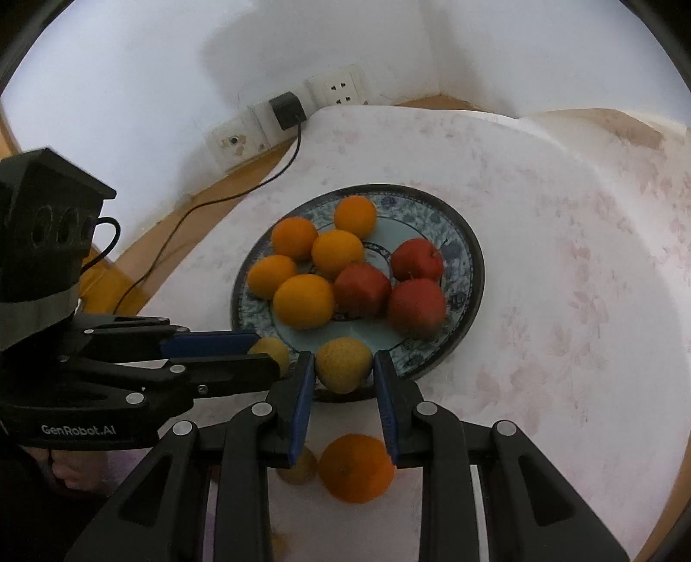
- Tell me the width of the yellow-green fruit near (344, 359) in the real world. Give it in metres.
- 0.026 m.
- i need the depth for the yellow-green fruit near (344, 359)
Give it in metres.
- 0.112 m.
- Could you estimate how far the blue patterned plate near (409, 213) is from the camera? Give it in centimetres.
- 19.9 cm.
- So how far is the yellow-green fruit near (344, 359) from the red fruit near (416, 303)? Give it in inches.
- 1.8 in.
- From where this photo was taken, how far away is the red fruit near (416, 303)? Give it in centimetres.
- 12.7 cm.
